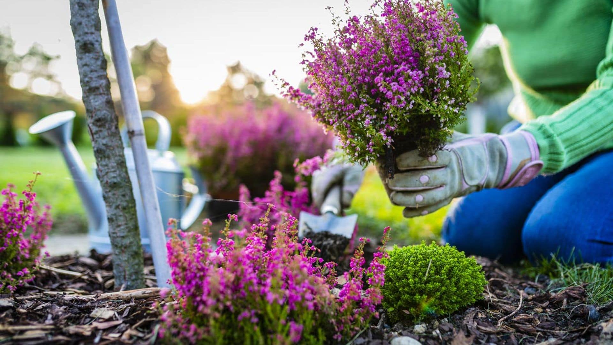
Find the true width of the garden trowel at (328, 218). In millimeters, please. Around 101 millimeters.
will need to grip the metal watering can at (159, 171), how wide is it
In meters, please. Around 0.38 meters.
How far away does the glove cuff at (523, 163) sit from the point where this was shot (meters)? Around 0.78 meters.
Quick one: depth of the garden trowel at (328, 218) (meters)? Around 0.92 meters.
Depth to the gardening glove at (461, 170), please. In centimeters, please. Around 76 centimeters.
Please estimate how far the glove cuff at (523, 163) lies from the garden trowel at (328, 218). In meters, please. Around 0.33 meters.
